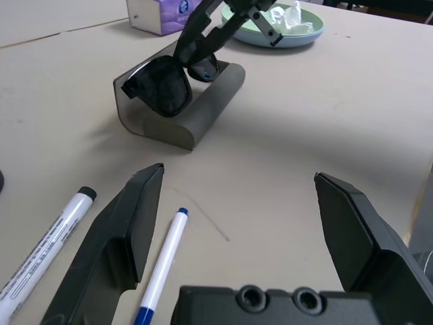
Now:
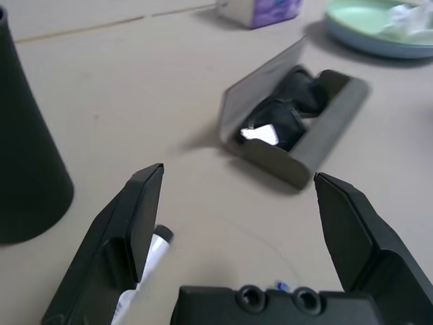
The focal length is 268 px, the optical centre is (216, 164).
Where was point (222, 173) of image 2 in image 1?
[129, 149]
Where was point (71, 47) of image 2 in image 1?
out of view
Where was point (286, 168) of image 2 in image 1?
[177, 136]
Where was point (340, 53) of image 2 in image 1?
[236, 48]
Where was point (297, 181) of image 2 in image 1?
[187, 145]
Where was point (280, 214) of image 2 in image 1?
[175, 171]
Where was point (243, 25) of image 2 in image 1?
[155, 33]
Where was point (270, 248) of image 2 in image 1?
[166, 194]
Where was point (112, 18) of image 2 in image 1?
[28, 36]
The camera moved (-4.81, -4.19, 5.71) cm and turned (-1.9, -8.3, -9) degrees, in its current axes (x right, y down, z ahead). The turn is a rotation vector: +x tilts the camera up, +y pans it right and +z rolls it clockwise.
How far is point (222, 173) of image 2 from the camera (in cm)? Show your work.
Match in image 1: (129, 149)
Lens distortion: small
Without the rotation = (129, 149) rotated by (1.9, 8.3, 9) degrees = (174, 131)
Disparity in x = 174 − 222 = -48 px
Pixels from centre = 174 − 216 = -42 px
Depth = (focal length × move right − pixels from centre × move ahead) / disparity = (268 × (-4.81) − (-42) × 5.71) / (-48) = (-1289.08 − (-239.82)) / (-48) = -1049.26 / (-48) = 21.9 cm
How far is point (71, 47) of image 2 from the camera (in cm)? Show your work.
Match in image 1: out of view, so can't triangulate
Depth ≈ 37.3 cm
